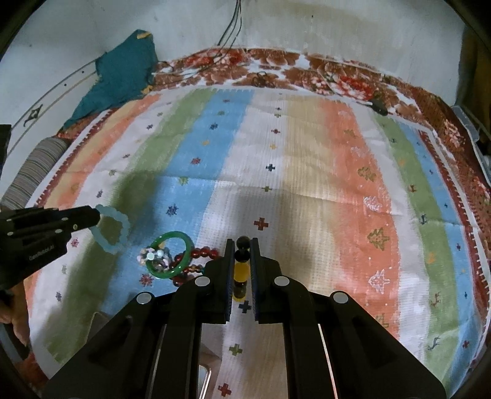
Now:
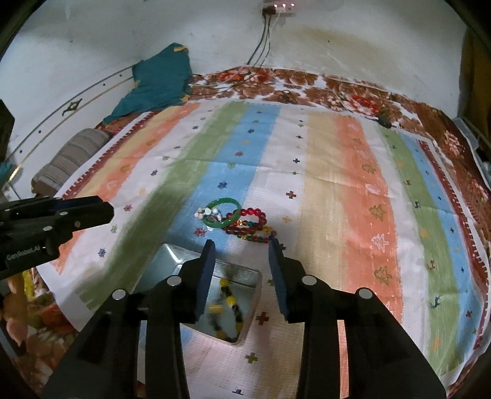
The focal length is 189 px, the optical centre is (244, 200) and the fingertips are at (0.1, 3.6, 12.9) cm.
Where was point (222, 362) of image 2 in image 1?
out of view
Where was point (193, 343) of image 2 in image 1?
out of view
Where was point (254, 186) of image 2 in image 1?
[210, 212]
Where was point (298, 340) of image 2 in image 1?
out of view
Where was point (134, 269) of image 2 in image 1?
[85, 321]
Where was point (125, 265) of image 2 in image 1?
[78, 316]
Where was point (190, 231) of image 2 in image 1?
[135, 279]
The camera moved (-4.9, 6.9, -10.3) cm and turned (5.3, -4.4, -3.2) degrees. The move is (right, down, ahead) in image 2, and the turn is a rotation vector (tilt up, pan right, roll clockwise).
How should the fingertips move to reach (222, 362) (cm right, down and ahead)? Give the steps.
Match in image 1: out of view, so can't triangulate
Depth ≈ 17.2 cm
Right of the camera ≈ -2.9 cm
Down from the camera ≈ 20.3 cm
Offset = (right, down, depth) − fingertips = (-2.9, 20.3, 17.2) − (0.1, 3.6, 12.9) = (-3.0, 16.7, 4.3) cm
Would closing now pinch that exact spot? no
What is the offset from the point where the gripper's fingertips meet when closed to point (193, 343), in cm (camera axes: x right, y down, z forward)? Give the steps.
Match in image 1: out of view, so can't triangulate
Depth ≈ 19.1 cm
Right of the camera ≈ -6.8 cm
Down from the camera ≈ 18.9 cm
Offset = (right, down, depth) − fingertips = (-6.8, 18.9, 19.1) − (0.1, 3.6, 12.9) = (-6.9, 15.3, 6.2) cm
Would closing now pinch that exact spot? no
